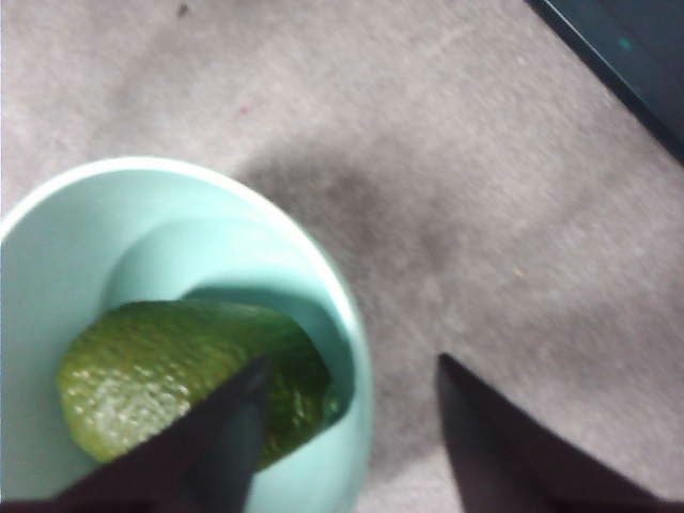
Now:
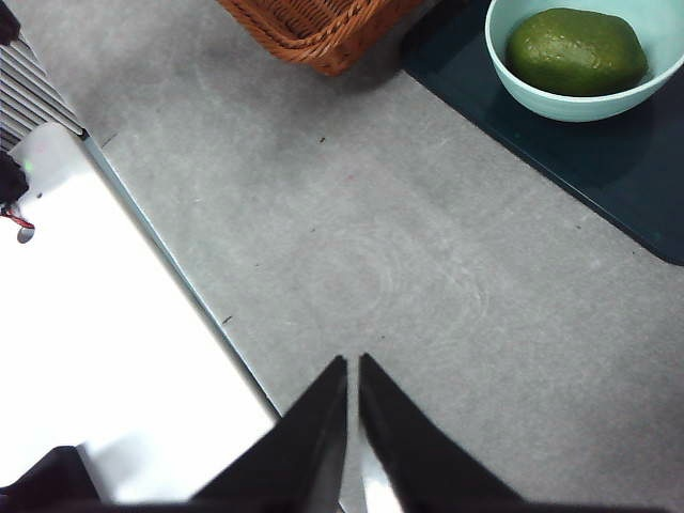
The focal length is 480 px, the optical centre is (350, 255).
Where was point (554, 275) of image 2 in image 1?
[647, 381]
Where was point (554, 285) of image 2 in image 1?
[643, 402]
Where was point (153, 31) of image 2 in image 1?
out of view
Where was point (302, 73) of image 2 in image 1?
out of view
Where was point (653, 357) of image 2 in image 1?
out of view
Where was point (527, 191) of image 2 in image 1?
[622, 186]
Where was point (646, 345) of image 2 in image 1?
out of view
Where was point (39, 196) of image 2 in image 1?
out of view
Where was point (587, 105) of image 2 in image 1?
out of view
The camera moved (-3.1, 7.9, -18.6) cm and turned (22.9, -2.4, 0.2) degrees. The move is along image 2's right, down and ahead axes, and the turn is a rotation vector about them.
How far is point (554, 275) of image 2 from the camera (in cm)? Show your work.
In image 1: (647, 381)
Lens distortion: small
With the camera's turn undone = (647, 381) rotated by (-22.9, 2.4, -0.2) degrees = (748, 632)
Parallax in y = 632 - 275 = 357 px
Pixels from centre = 632 - 255 = 377 px
Depth = (focal length · move down - pixels from centre · move ahead) / parallax = (480 · 7.9 - 377 · (-18.6)) / 357 = (3792 - (-7012.2)) / 357 = 10804.2 / 357 = 30.3 cm
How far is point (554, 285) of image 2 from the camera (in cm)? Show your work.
In image 1: (643, 402)
Lens distortion: small
With the camera's turn undone = (643, 402) rotated by (-22.9, 2.4, -0.2) degrees = (752, 665)
Parallax in y = 665 - 285 = 380 px
Pixels from centre = 665 - 255 = 410 px
Depth = (focal length · move down - pixels from centre · move ahead) / parallax = (480 · 7.9 - 410 · (-18.6)) / 380 = (3792 - (-7626)) / 380 = 11418 / 380 = 30.0 cm
